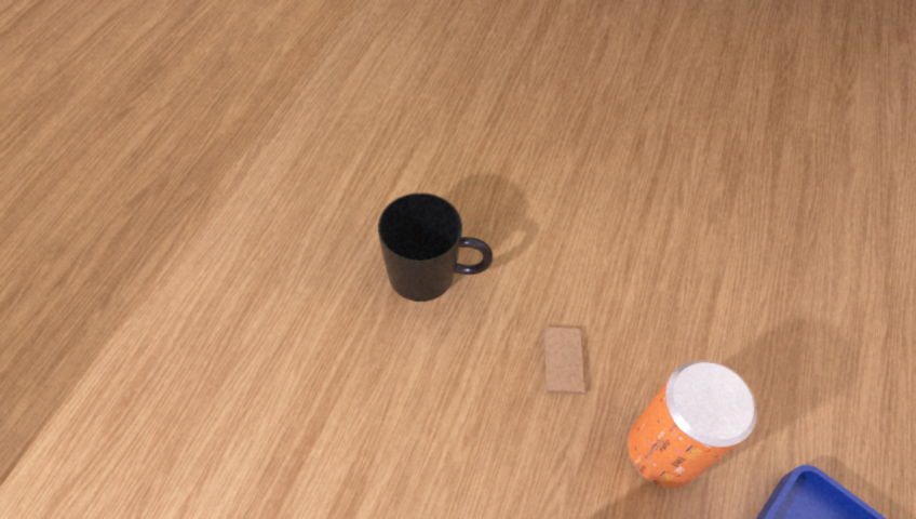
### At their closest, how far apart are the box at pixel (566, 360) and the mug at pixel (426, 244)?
7.7 centimeters.

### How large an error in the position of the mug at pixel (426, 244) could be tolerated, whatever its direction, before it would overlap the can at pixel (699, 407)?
18.9 centimeters.

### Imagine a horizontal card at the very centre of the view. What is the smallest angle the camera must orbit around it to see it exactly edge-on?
58 deg.

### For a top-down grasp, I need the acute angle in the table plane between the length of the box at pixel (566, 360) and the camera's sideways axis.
88 deg.

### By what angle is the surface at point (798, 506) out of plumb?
90 deg.

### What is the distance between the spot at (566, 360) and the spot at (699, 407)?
15.8 centimeters.

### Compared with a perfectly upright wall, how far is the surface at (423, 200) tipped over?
2 deg.

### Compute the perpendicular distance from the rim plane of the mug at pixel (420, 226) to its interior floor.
7.8 centimeters.

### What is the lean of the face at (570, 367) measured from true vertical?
90 deg.

